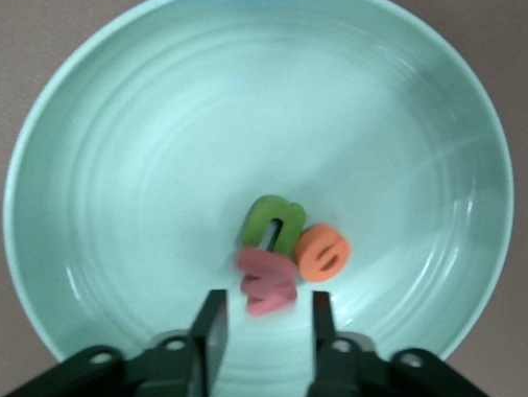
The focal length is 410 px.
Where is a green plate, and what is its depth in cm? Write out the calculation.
Location: (119, 145)
Edges: (4, 195), (512, 195)
Apparent size = 512 − 4 = 508 px
True size ≈ 19.3 cm
Distance from the camera = focal length × true size / apparent size = 410 × 19.3 / 508 = 15.6 cm
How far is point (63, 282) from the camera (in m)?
0.161
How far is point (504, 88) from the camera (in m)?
0.179
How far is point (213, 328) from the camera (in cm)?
13.5
